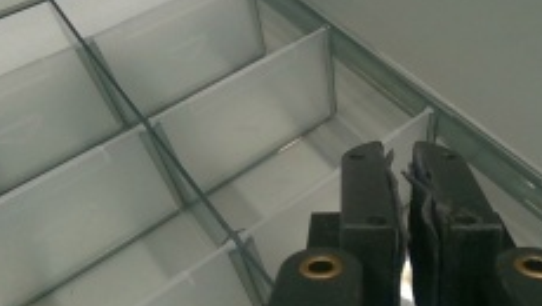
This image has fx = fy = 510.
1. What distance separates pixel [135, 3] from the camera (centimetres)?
I'd say 22.5 centimetres.
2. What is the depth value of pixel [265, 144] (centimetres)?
Roughly 18.2 centimetres from the viewpoint.
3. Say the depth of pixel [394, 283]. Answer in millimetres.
About 76 millimetres from the camera.
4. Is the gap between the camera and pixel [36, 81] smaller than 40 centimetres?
Yes
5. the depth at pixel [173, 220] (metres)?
Its depth is about 0.177 metres.
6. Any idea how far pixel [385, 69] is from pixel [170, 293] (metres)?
roughly 0.084 metres
